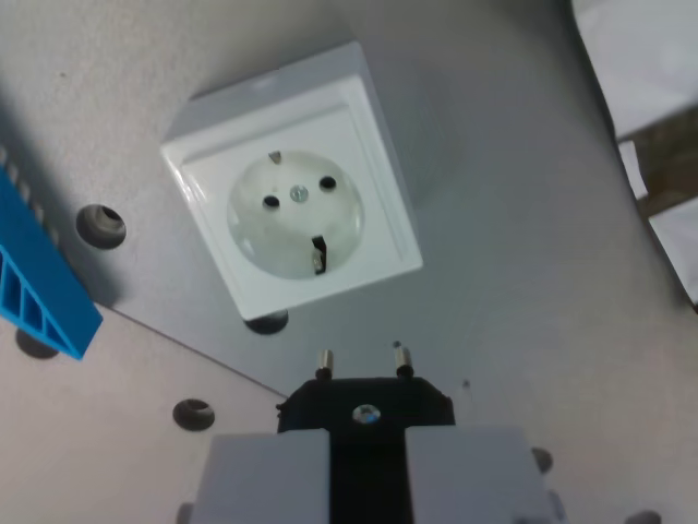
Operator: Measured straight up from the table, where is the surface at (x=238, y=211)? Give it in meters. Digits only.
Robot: 0.045
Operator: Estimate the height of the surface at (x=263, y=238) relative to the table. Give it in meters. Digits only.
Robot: 0.042
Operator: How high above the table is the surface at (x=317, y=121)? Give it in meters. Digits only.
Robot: 0.049
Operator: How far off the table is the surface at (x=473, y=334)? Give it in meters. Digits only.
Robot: 0.000
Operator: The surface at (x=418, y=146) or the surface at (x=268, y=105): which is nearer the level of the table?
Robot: surface at (x=418, y=146)
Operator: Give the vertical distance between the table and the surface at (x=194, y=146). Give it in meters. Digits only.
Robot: 0.048
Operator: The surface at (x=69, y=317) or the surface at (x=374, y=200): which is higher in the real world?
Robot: surface at (x=374, y=200)
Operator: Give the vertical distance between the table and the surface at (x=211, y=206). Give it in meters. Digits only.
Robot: 0.050
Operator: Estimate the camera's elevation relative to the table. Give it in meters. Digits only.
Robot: 0.228
